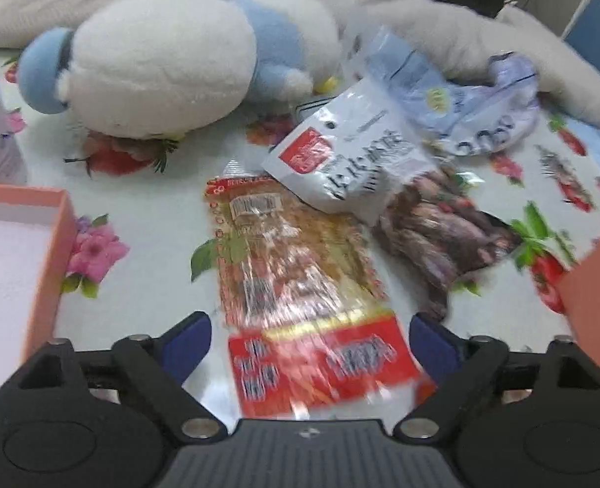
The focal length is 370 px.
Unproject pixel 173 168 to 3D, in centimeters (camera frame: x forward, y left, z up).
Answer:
(25.3, 9.2, 5.4)

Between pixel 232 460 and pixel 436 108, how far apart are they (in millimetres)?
378

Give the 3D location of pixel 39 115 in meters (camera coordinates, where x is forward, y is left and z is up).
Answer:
(0.251, 0.229, 0.110)

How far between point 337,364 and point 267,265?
0.07 m

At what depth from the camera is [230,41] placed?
20.7 centimetres

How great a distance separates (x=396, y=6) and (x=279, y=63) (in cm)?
23.6

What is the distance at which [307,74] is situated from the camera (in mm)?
265

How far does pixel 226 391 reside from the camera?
17.7 cm

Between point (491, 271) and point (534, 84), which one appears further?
point (534, 84)

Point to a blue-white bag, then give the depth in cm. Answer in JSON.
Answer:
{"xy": [475, 109], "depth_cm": 32.6}

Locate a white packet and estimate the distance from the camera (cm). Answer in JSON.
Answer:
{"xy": [346, 158], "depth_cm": 24.9}

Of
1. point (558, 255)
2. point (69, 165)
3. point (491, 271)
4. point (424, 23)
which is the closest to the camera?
point (69, 165)

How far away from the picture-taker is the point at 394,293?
23.3cm

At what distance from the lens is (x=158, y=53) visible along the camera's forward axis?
182mm

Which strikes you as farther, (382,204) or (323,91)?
(323,91)

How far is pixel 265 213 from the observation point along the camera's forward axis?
240 mm

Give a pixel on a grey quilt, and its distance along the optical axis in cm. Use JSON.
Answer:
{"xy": [460, 29], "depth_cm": 41.4}

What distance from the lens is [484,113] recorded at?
1.036 ft

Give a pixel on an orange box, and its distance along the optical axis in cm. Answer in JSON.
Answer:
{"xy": [54, 258], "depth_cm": 16.9}

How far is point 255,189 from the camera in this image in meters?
0.25

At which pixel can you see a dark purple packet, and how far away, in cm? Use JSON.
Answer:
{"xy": [440, 228], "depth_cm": 22.1}

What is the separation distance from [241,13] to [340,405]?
25.8 centimetres
